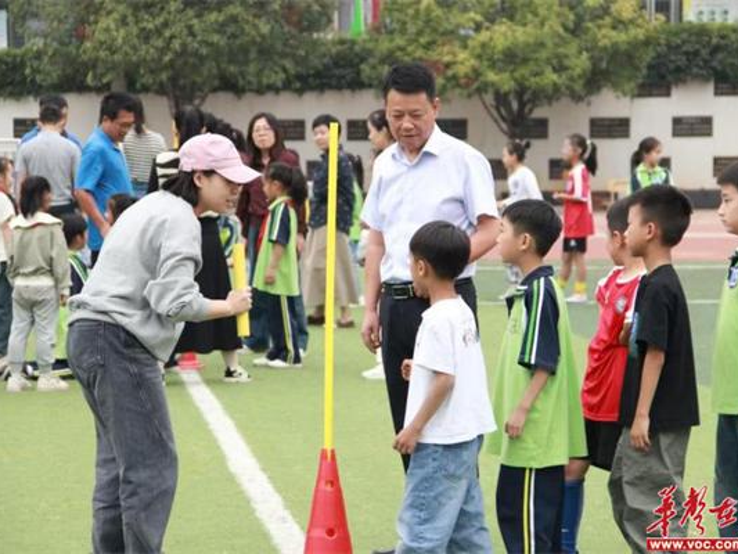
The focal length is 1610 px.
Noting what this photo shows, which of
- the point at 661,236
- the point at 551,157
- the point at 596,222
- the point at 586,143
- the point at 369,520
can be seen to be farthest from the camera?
the point at 551,157

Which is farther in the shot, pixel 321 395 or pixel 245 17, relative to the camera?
pixel 245 17

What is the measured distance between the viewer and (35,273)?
1084 cm

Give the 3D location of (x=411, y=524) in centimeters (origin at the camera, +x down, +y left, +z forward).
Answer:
(88, -15, 572)

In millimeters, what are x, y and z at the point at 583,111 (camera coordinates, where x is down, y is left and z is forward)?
(-4234, -5492, 41142)

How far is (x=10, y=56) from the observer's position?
40.3 meters

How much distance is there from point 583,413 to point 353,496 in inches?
70.0

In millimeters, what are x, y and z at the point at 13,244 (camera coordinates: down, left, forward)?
(-220, 2405, 10852)

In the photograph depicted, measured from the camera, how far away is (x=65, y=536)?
7.08m

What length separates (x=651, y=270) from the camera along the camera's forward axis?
6.07 m

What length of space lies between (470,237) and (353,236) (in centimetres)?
969

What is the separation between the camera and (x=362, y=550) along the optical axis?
6855 millimetres

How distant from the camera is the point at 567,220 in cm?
1680

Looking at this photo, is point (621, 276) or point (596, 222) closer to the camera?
point (621, 276)

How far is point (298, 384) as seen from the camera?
11.3 meters

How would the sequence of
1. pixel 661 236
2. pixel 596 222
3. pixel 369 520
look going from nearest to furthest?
pixel 661 236
pixel 369 520
pixel 596 222

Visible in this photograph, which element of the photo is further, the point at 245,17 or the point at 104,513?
the point at 245,17

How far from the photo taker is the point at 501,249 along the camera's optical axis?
6255 mm

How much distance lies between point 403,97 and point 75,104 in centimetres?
3525

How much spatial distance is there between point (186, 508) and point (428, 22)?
101 feet

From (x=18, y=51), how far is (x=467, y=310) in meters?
36.2

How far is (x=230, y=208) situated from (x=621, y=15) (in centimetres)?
3196

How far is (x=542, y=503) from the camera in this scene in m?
6.00
